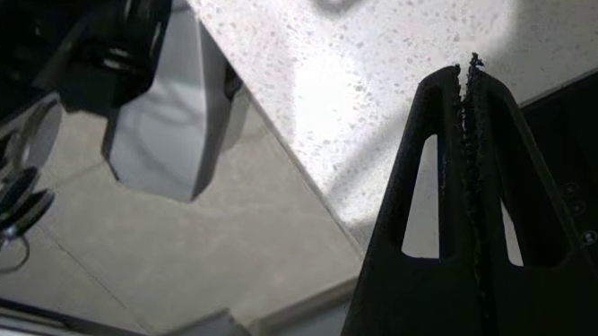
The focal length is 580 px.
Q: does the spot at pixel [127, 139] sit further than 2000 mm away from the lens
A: No
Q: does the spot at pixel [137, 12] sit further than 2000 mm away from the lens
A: No
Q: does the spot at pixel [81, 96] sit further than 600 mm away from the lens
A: Yes
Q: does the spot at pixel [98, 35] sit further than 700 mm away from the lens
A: Yes
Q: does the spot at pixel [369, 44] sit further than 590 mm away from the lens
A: No
